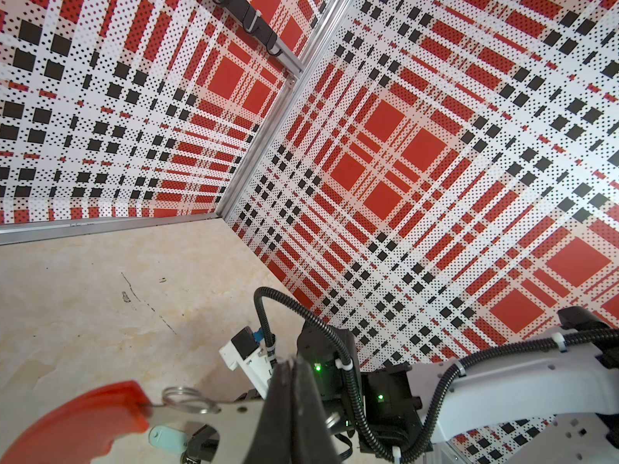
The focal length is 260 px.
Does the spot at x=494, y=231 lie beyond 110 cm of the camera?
No.

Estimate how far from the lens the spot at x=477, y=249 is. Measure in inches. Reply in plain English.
From the viewpoint of this photo, the spot at x=477, y=249 is 24.3 in away.

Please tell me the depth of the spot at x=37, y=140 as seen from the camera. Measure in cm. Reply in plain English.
The spot at x=37, y=140 lies at roughly 36.8 cm from the camera.

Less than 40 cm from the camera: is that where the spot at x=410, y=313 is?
No.

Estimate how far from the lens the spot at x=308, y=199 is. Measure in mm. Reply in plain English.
From the viewpoint of this photo, the spot at x=308, y=199 is 747 mm away.

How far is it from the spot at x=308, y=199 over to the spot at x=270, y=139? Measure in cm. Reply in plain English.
The spot at x=308, y=199 and the spot at x=270, y=139 are 20.2 cm apart.

